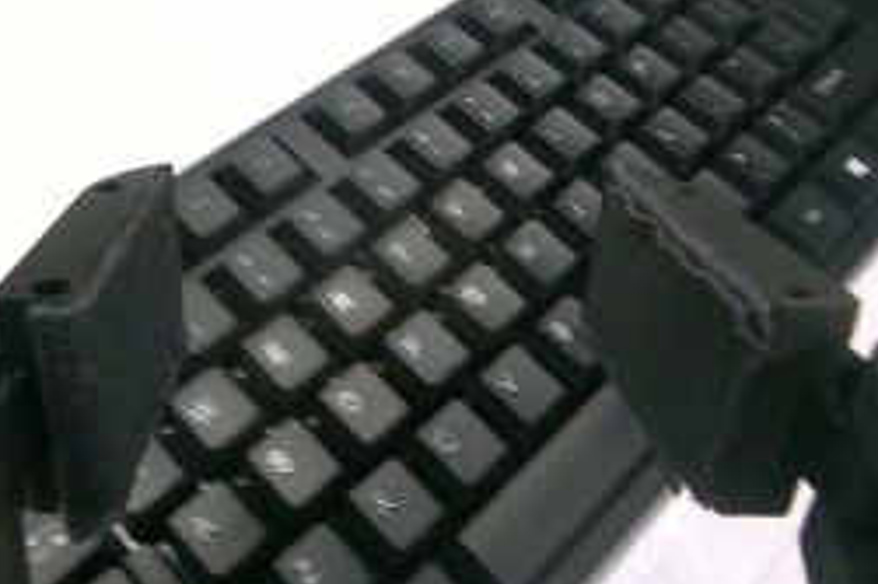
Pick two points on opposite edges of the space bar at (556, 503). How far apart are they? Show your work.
Real span ≈ 1.5 cm
Edge pixels: (521, 469), (579, 525)
Span in pixels = sqrt((579 - 521)^2 + (525 - 469)^2) = 81 px
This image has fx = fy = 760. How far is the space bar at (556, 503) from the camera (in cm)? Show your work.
Distance = focal length * real span / span in pixels = 760 * 1.5 / 81 = 14.1 cm
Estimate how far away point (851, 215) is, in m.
0.192
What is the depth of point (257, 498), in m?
0.148
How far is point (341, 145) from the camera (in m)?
0.192
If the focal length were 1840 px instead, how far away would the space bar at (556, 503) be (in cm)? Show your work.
Distance = focal length * real span / span in pixels = 1840 * 1.5 / 81 = 34.1 cm
